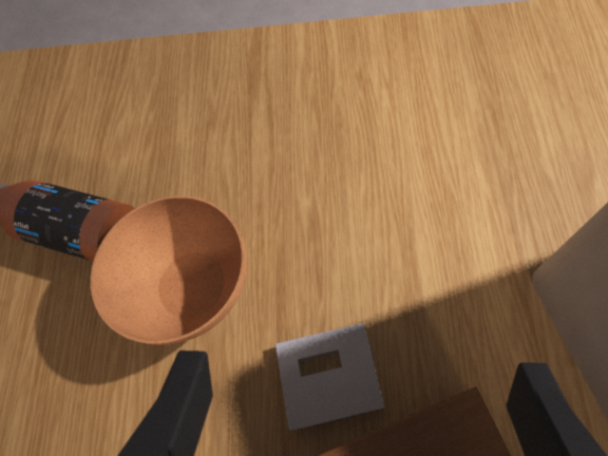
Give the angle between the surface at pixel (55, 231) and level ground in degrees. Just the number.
38

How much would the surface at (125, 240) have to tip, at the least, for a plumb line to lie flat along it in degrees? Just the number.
18

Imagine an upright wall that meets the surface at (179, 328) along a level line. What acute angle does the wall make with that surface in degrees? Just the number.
42

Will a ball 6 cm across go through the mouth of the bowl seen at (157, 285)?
Yes

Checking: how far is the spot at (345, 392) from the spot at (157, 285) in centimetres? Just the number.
16

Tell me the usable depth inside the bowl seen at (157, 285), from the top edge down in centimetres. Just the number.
5

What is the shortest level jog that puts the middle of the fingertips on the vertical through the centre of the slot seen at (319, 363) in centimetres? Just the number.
4

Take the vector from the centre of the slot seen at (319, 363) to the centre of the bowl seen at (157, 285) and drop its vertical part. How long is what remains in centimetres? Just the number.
12

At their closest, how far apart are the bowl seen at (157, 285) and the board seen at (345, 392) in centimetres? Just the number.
4

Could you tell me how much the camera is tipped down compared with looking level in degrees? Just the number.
65

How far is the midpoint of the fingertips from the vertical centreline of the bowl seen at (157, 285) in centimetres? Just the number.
16

